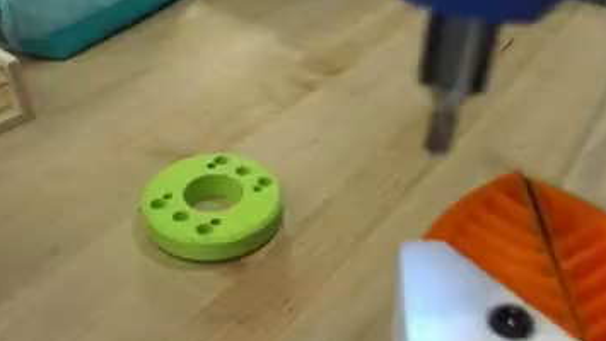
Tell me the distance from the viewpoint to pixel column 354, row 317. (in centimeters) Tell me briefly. The depth is 35.7 centimetres.
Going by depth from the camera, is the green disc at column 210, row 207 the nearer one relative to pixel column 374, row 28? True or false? True.
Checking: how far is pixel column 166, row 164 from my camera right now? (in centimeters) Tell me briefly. It's roughly 46.6 centimetres from the lens.
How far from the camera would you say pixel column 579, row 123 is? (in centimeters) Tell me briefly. Looks like 52.9 centimetres.
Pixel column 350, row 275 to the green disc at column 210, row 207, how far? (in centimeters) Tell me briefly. About 10.8 centimetres.
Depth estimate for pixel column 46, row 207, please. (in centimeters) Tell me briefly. That's 42.7 centimetres.
